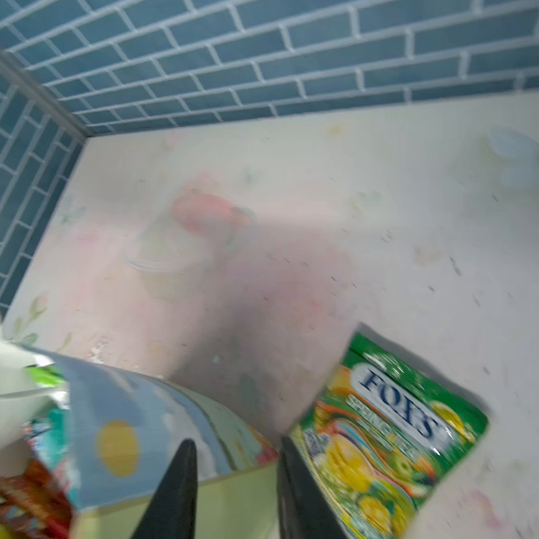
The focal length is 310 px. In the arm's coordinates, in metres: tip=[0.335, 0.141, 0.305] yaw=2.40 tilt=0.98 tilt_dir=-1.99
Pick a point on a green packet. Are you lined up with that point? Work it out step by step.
Green packet: pixel (386, 431)
Where the gripper would land if it went straight down: (339, 440)
Offset right in the image: about 0.044 m
Offset up in the image: about 0.008 m
Image right, in the arm's axes = (cos(yaw), sin(yaw)) = (cos(2.40), sin(2.40)) = (-0.737, 0.675)
Image up, in the arm's axes = (-sin(yaw), cos(yaw)) = (-0.675, -0.737)
Move = offset right * image right + offset up * image up = 0.044 * (-0.737, 0.675) + 0.008 * (-0.675, -0.737) = (-0.038, 0.024) m
Goal = tip + move = (0.335, 0.141) + (-0.038, 0.024) = (0.297, 0.165) m
Length of the move = sqrt((-0.038)^2 + 0.024^2) = 0.045 m
Lined up (within 0.02 m)? 0.045 >= 0.02, so no
